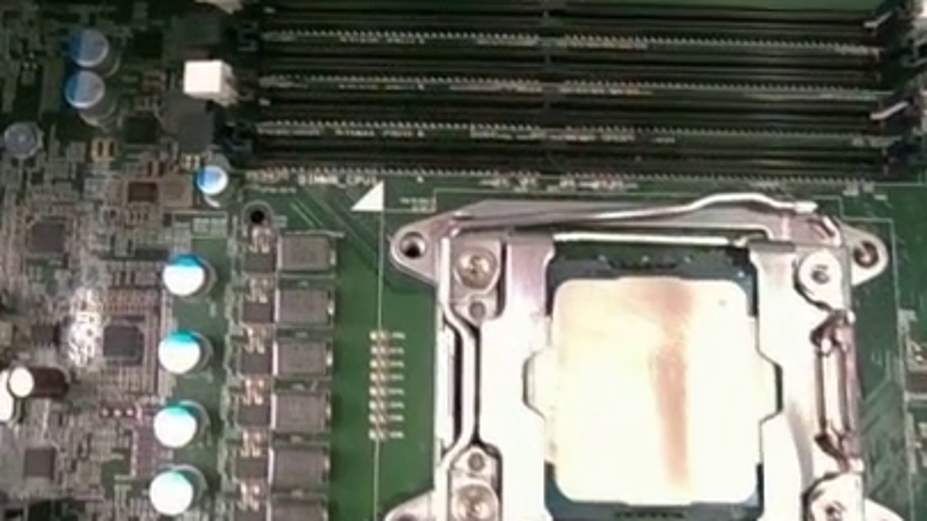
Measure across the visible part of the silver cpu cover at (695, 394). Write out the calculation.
Real size ≈ 8.3 cm
Endpoints: (437, 403), (857, 390)
Apparent size = sqrt((857 - 437)^2 + (403 - 390)^2) = 420 px
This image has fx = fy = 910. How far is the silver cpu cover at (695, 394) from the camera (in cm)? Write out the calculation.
Distance from the camera = focal length * real size / apparent size = 910 * 8.3 / 420 = 18.0 cm
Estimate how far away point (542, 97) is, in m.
0.190
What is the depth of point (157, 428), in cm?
17.2
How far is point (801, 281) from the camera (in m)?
0.181
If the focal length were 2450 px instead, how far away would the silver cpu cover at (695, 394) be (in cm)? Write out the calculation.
Distance from the camera = focal length * real size / apparent size = 2450 * 8.3 / 420 = 48.4 cm
